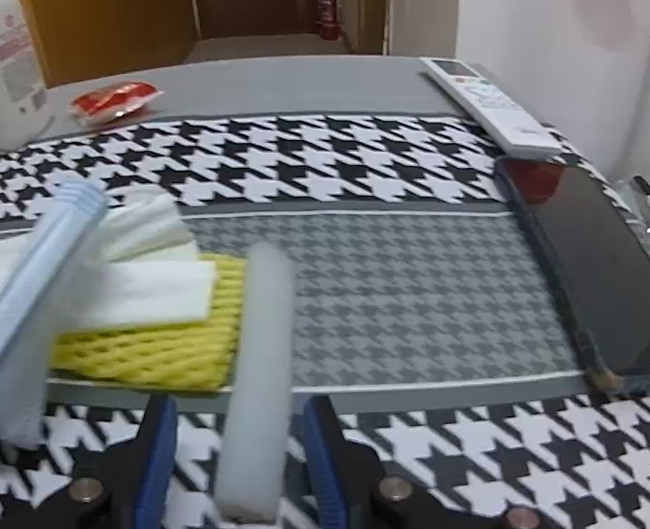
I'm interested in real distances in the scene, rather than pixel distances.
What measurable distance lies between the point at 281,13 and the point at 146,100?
141.39 inches

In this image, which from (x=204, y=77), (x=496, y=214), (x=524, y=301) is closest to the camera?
(x=524, y=301)

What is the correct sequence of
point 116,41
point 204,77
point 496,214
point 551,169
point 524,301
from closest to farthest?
point 524,301 → point 496,214 → point 551,169 → point 204,77 → point 116,41

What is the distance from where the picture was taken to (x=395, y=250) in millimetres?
209

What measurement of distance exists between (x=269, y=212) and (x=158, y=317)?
0.10 metres

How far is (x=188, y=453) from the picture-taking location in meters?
0.13

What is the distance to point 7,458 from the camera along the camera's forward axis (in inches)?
4.64

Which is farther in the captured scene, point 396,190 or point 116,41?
point 116,41

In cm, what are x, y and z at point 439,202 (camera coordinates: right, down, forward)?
(6.5, -3.5, 24.1)

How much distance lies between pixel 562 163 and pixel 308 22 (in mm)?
3712

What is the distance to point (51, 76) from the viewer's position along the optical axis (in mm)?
1168

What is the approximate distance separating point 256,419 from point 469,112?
29.7 cm

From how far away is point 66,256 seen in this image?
123mm

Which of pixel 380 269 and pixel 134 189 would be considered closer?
pixel 380 269

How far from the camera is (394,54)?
1804 mm

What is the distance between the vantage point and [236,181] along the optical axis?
250mm

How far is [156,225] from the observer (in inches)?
6.94

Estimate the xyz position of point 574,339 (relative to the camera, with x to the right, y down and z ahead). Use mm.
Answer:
(113, 31, 172)

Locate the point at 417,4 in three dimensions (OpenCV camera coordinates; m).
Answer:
(0.381, -0.942, 1.389)

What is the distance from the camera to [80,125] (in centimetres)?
32.5

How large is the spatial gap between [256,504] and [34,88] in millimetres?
377

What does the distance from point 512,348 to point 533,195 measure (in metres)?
0.10

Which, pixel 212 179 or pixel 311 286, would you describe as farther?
pixel 212 179
